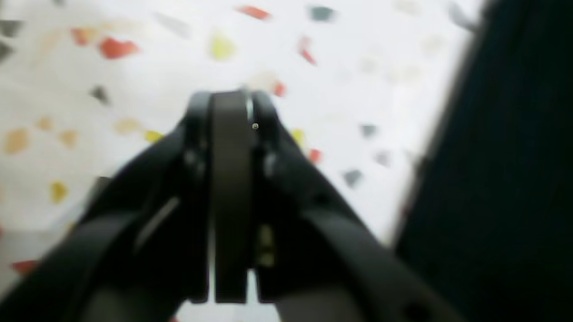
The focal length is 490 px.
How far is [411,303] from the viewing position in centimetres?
6.7

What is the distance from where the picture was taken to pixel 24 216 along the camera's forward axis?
0.179 metres

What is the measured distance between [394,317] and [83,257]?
0.144 ft

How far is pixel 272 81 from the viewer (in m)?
0.191

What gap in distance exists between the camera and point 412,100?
193 mm

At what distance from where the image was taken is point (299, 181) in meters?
0.092

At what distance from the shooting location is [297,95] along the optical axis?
0.191 meters

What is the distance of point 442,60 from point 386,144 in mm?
39

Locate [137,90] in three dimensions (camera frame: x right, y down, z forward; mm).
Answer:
(-59, -28, 187)

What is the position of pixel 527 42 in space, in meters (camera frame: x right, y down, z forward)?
(0.089, -0.045, 0.197)

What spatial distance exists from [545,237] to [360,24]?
103mm

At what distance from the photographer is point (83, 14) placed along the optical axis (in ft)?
0.606

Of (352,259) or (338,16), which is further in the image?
(338,16)

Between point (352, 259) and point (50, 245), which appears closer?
point (352, 259)

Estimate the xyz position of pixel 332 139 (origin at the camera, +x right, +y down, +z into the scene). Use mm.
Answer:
(17, -8, 191)

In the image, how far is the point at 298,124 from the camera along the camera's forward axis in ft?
0.624

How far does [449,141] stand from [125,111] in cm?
12.4

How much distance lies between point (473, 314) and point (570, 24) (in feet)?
0.376

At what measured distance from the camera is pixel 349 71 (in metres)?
0.193

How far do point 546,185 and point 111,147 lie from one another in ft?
0.535
